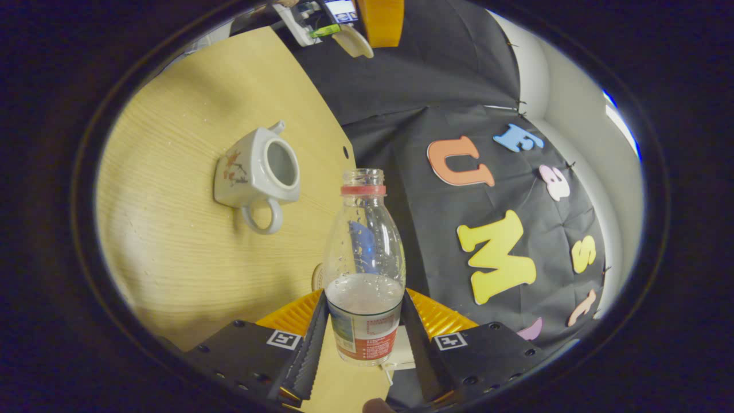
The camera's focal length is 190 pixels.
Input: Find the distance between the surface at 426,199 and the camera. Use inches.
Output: The distance from the camera to the surface at 426,199 is 28.2 in.
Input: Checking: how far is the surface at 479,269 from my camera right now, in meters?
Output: From where the picture was taken, the surface at 479,269 is about 0.601 m away.
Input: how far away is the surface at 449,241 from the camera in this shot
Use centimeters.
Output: The distance from the camera to the surface at 449,241 is 67.7 cm.
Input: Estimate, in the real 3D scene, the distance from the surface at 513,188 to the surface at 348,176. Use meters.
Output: The direct distance between the surface at 513,188 and the surface at 348,176 works out to 0.880 m.
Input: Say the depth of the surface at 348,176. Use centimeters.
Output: The surface at 348,176 has a depth from the camera of 10.9 cm.
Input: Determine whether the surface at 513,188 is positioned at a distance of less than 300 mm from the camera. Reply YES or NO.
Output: NO
